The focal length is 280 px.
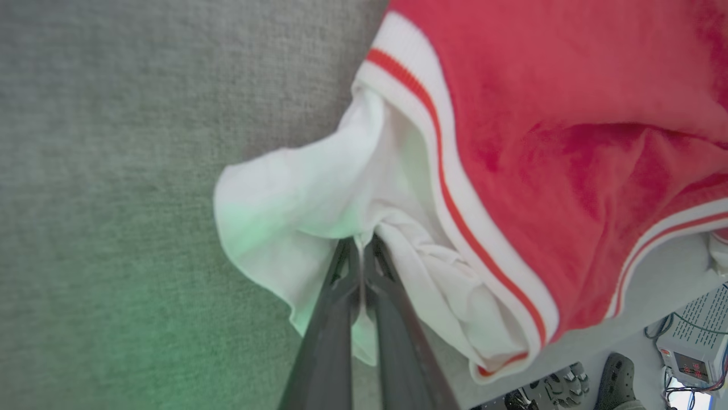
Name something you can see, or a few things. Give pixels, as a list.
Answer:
- bunched white cloth [296, 211]

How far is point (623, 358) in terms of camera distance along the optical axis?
0.726 meters

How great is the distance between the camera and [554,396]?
1.506ft

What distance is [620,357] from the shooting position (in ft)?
2.396

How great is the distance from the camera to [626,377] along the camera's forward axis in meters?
0.696
